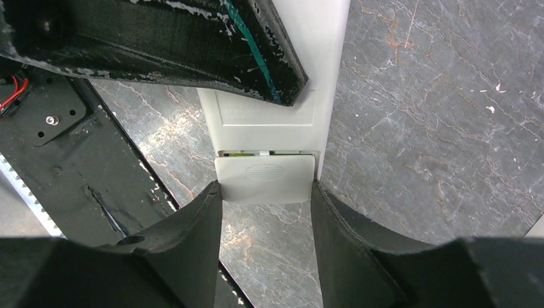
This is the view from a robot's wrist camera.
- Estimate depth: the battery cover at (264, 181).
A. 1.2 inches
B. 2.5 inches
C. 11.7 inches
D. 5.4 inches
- D
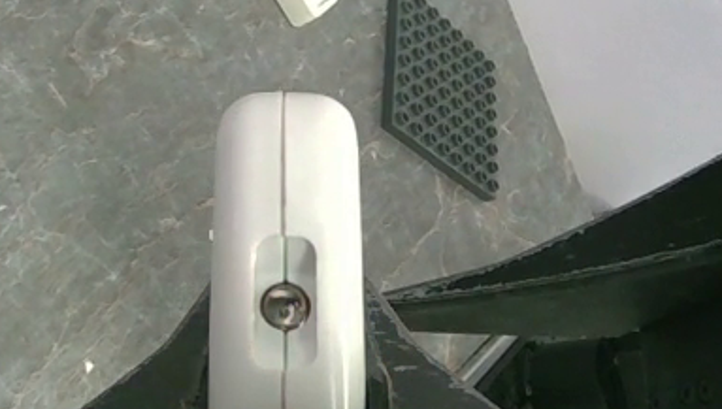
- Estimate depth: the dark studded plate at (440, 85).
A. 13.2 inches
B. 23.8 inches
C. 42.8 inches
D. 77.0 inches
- B
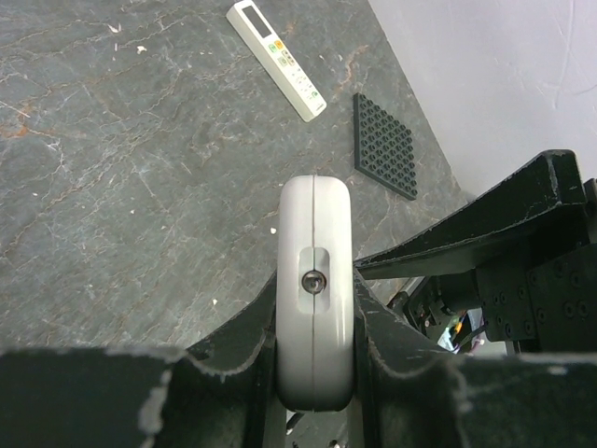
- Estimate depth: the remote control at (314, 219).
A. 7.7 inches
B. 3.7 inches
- B
